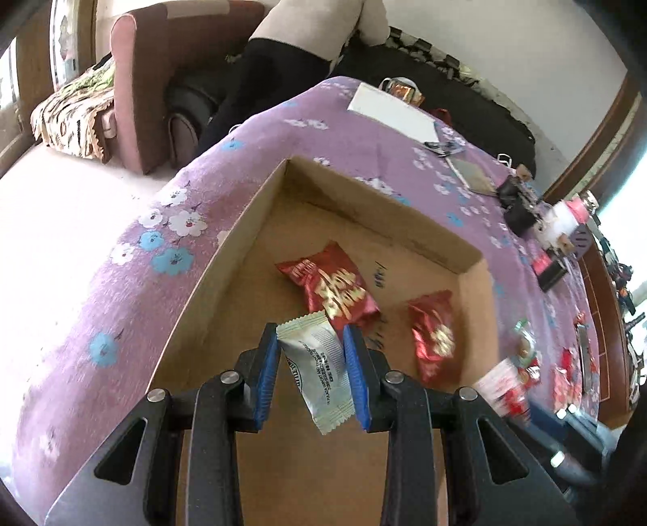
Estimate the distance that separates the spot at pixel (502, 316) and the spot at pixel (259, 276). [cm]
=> 26.0 cm
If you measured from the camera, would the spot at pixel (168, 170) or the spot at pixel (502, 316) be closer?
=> the spot at pixel (502, 316)
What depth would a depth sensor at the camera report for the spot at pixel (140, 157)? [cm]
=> 93.1 cm
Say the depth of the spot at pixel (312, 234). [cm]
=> 19.0 cm
